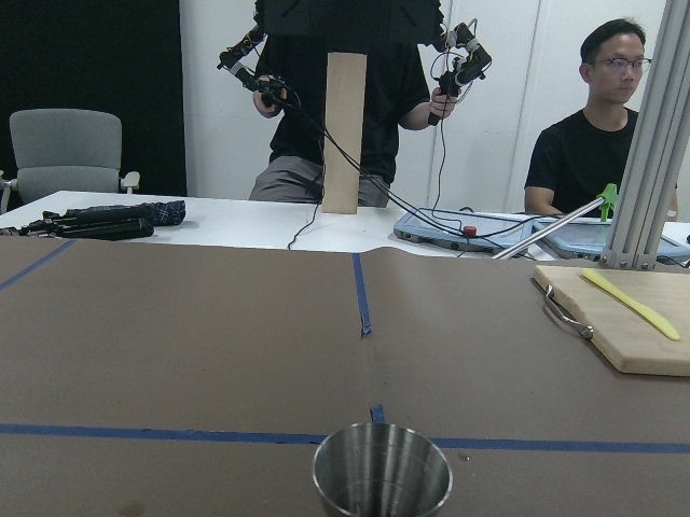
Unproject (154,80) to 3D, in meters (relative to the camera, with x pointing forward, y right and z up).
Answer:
(2.248, -0.857, 0.814)

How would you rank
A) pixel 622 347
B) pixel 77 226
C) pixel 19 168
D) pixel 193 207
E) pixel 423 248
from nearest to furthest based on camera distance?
pixel 622 347
pixel 77 226
pixel 423 248
pixel 193 207
pixel 19 168

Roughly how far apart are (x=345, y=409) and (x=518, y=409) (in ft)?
0.455

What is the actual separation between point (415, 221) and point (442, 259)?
1.547 feet

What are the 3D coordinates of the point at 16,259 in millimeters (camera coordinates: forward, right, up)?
(637, -419, 3)

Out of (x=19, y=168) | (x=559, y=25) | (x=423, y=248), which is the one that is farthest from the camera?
(x=559, y=25)

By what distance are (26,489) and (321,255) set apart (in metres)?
0.468

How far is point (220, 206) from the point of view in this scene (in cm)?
132.4

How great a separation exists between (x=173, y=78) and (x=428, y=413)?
2252mm

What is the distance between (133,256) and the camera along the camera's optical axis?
0.669 m

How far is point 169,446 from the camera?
340 mm

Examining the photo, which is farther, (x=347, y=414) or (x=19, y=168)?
(x=19, y=168)

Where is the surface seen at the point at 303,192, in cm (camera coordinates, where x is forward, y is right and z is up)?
(151.7, -12.8, 20.9)

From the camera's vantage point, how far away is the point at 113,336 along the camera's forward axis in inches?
18.56

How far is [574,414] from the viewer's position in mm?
401

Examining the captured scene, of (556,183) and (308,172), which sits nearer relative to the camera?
(308,172)

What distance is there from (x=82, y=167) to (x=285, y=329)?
2.095 metres

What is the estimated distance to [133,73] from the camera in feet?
7.307

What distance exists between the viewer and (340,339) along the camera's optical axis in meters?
0.492

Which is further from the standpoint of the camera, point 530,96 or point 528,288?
point 530,96

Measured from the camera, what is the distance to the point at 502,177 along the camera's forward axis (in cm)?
262.4

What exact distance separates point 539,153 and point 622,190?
1137 millimetres

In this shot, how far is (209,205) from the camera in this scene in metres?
1.330
